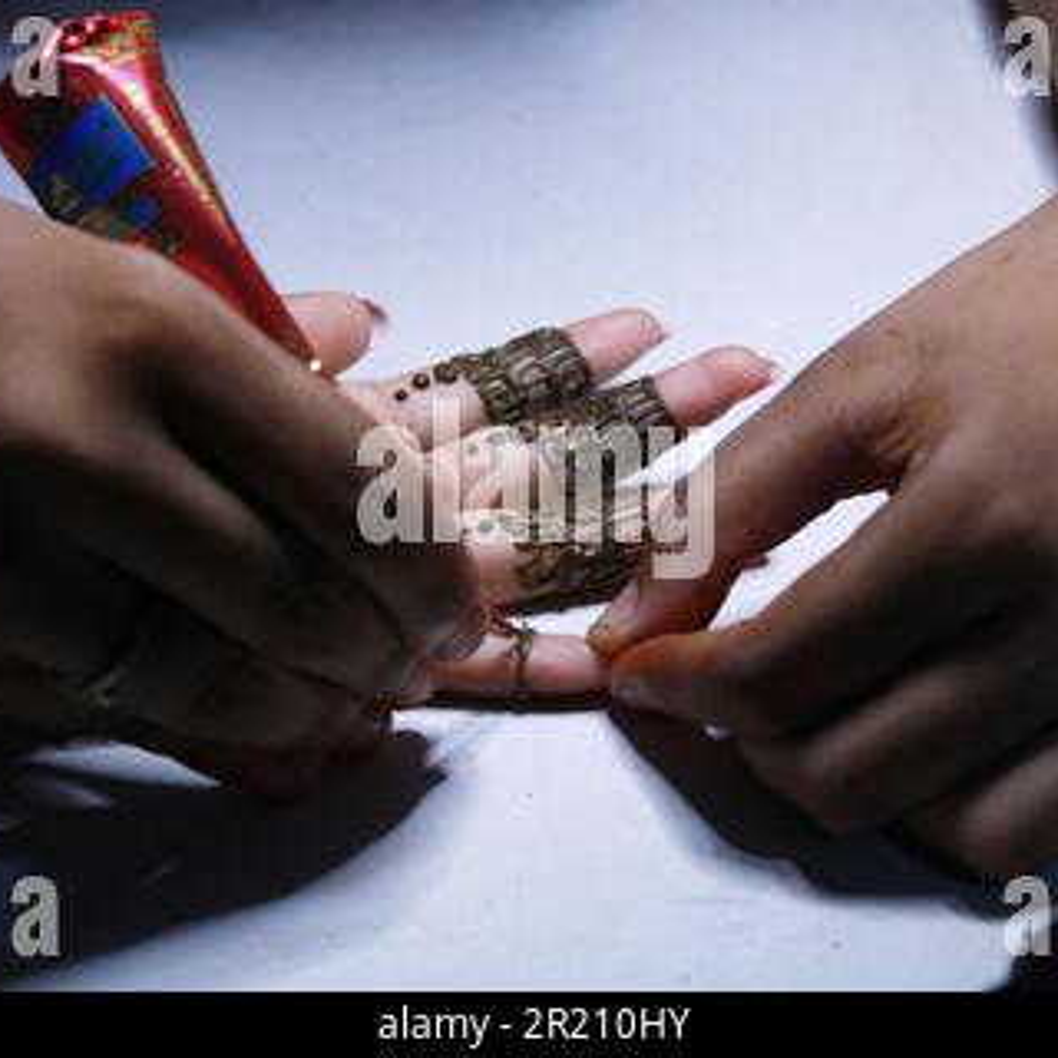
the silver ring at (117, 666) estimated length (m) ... 0.02
